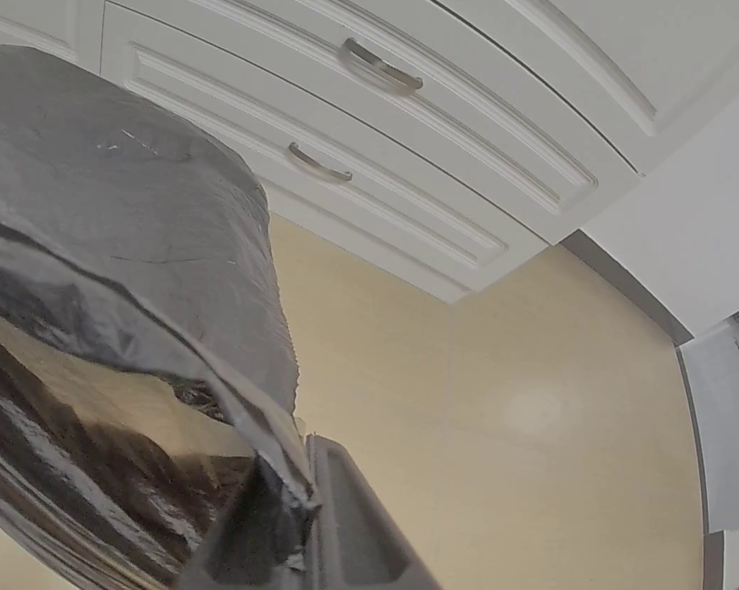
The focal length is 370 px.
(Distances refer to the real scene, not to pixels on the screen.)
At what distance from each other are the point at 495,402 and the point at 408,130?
587 millimetres

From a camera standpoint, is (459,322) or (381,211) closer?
(381,211)

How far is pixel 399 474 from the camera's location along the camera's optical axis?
22.71 inches

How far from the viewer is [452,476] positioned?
2.083 feet

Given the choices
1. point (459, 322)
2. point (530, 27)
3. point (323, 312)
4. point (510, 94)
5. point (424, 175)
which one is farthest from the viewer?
point (459, 322)

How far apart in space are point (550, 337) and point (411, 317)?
0.533 m

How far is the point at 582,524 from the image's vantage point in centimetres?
79.7

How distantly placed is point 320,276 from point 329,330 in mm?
104

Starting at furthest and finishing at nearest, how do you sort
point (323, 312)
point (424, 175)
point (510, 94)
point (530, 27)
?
point (323, 312)
point (424, 175)
point (510, 94)
point (530, 27)

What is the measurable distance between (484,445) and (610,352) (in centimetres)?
86.2

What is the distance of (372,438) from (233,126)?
533 mm

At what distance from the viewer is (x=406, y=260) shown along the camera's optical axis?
696mm

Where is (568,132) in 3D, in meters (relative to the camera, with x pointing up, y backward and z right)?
(0.206, -0.442, 0.274)

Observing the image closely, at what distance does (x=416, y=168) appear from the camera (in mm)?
522

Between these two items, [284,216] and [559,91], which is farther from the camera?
[284,216]

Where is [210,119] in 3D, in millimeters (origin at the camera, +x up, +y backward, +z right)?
(266, -477, -234)

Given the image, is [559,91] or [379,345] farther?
[379,345]

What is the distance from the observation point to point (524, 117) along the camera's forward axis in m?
0.435

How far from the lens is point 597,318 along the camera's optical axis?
1318 mm

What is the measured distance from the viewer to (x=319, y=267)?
666 mm

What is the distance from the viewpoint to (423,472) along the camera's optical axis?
60.3cm

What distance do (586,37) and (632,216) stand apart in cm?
109.4

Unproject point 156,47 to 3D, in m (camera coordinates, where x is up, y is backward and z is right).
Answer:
(0.345, -0.379, -0.285)
